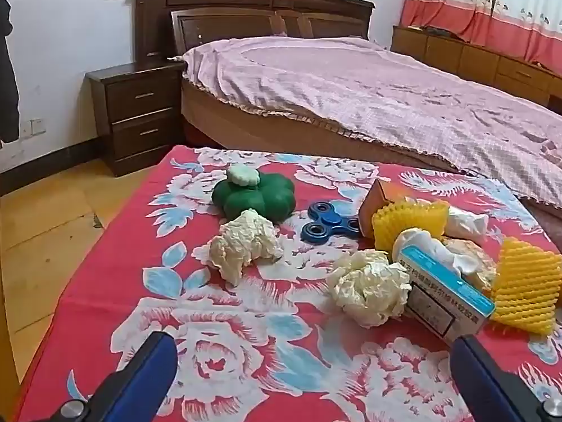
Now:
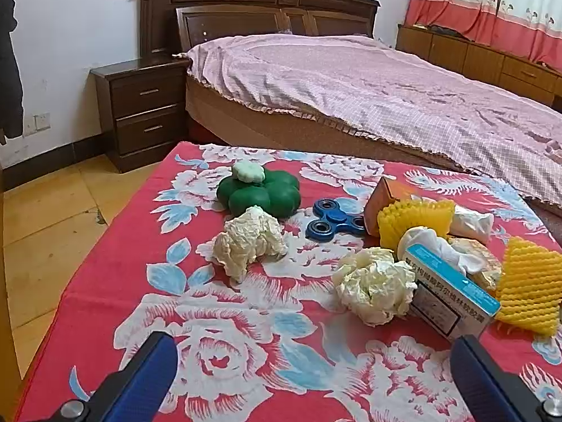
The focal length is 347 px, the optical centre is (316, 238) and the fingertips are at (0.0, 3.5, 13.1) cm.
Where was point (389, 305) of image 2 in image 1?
[383, 307]
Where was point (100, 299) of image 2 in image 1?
[97, 303]
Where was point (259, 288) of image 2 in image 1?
[255, 291]
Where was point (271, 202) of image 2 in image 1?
[265, 205]
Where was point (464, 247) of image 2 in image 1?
[459, 248]
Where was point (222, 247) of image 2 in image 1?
[217, 250]
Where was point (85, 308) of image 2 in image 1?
[82, 312]
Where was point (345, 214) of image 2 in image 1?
[340, 216]
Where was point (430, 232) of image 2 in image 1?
[424, 234]
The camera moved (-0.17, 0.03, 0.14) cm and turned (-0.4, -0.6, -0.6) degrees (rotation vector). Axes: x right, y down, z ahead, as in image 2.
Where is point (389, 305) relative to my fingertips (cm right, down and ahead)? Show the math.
Same point in image 1: (383, 307)
Lens distortion: small
Without the rotation = (383, 307) rotated by (0.4, 0.6, 0.6) degrees = (386, 305)
Parallax in x = 386 − 389 = -3 px, too small to triangulate
Depth ≈ 24.6 cm
Right of the camera ≈ 5.3 cm
Down from the camera ≈ 4.9 cm
From the fingertips = (right, down, depth) − fingertips = (5.3, 4.9, 24.6) − (0.0, 3.5, 13.1) = (5.3, 1.4, 11.5) cm
Would the fingertips close on that exact spot? no
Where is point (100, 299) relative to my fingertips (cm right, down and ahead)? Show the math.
Same point in image 1: (97, 303)
Lens distortion: too large to triangulate
Depth ≈ 25.2 cm
Right of the camera ≈ -18.5 cm
Down from the camera ≈ 5.2 cm
From the fingertips = (right, down, depth) − fingertips = (-18.5, 5.2, 25.2) − (0.0, 3.5, 13.1) = (-18.5, 1.7, 12.1) cm
Would the fingertips close on that exact spot? no
